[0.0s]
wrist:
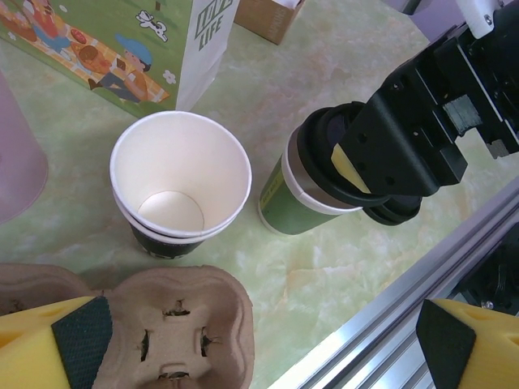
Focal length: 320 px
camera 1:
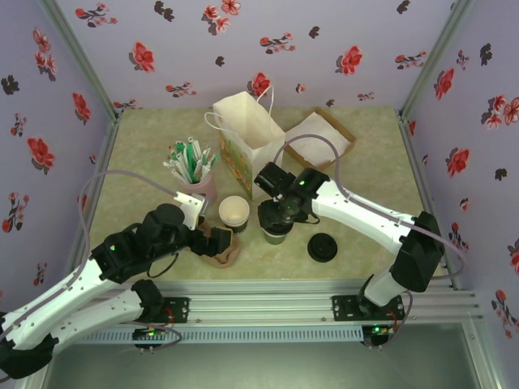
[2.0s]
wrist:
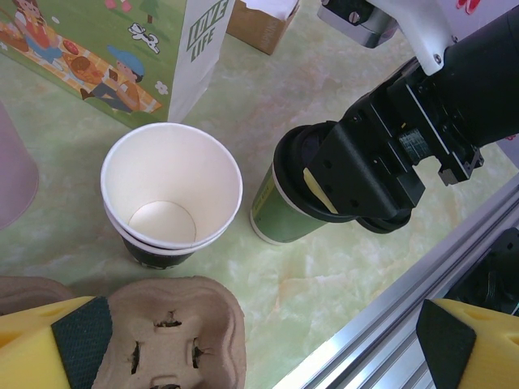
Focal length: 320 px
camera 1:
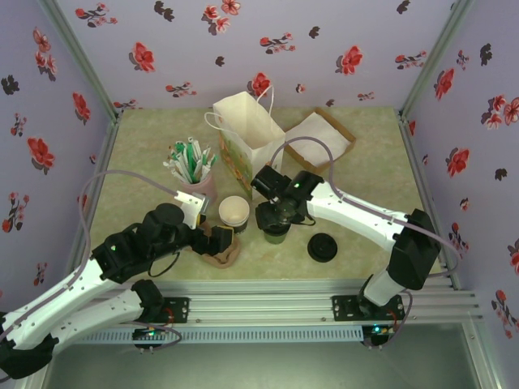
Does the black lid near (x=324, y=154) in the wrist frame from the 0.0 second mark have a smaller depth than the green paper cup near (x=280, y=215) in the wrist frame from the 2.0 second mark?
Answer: yes
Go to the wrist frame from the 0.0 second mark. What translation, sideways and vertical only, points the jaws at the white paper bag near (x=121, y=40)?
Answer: left 0.124 m / up 0.055 m
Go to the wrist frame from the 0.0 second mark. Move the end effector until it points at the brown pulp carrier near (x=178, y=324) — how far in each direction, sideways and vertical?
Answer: left 0.069 m / down 0.146 m
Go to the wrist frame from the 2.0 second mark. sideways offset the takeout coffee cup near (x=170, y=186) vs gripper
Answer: left 0.083 m
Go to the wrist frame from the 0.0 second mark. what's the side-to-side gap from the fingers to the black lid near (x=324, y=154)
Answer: right 0.042 m
